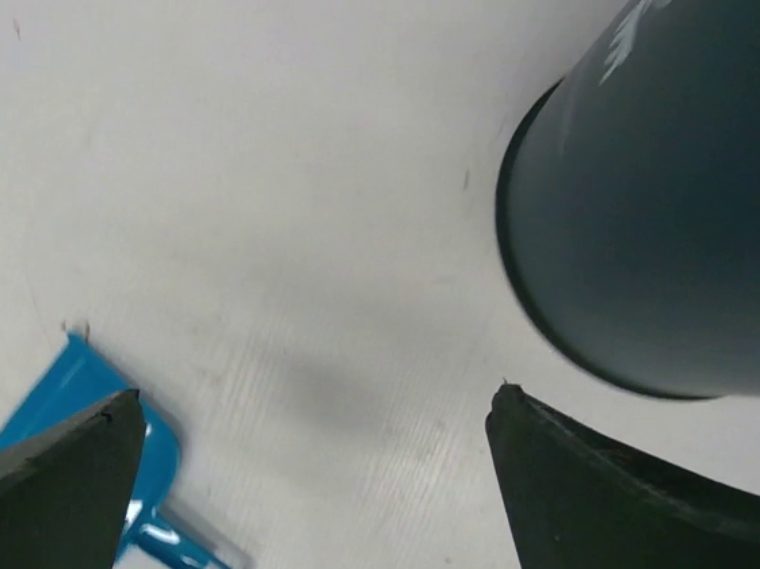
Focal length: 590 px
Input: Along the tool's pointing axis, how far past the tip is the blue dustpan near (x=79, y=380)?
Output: 12.8 cm.
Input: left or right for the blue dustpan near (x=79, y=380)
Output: Left.
